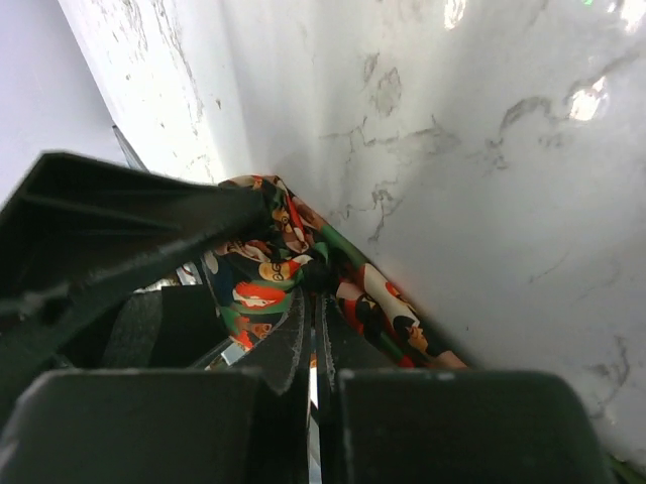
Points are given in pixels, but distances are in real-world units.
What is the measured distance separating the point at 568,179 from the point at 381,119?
4.4cm

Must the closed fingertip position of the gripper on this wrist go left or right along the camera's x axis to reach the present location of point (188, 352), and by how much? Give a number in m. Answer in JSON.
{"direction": "left", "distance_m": 0.059}

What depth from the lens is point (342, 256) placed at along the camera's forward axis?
0.14 metres

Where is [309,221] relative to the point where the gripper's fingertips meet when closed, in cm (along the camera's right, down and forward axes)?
(-0.3, -2.9, 0.1)

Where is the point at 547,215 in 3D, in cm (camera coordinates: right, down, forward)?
(3.9, -0.5, 6.8)

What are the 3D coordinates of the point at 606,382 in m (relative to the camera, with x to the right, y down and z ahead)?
(0.053, 0.026, 0.073)

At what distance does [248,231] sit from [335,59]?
0.07 meters

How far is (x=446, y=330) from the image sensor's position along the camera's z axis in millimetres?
109

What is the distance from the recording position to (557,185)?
0.06m

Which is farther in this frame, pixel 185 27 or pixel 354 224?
pixel 185 27

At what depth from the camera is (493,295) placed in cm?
8.8

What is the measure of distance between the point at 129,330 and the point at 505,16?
0.19 m

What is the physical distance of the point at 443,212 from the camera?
89 mm

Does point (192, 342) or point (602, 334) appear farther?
point (192, 342)

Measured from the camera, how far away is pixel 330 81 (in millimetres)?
102

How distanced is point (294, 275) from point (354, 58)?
75 mm

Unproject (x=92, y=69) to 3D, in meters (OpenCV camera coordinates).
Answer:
(-0.335, -0.255, 0.571)

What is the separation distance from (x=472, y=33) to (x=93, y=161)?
0.14m

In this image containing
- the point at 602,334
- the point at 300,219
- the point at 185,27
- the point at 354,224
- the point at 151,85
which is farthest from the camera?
the point at 151,85

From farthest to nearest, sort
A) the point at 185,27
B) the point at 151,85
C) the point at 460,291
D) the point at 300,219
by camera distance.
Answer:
the point at 151,85 → the point at 185,27 → the point at 300,219 → the point at 460,291

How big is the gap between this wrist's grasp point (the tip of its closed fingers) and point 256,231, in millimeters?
34

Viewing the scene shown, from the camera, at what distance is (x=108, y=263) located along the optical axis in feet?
0.40

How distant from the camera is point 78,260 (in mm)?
125

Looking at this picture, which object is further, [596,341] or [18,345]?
[18,345]

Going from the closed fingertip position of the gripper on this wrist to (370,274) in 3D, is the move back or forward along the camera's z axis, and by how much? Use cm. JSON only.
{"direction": "back", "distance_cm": 2.3}

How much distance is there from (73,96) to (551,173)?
30.95 inches

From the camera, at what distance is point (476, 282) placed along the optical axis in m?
0.09
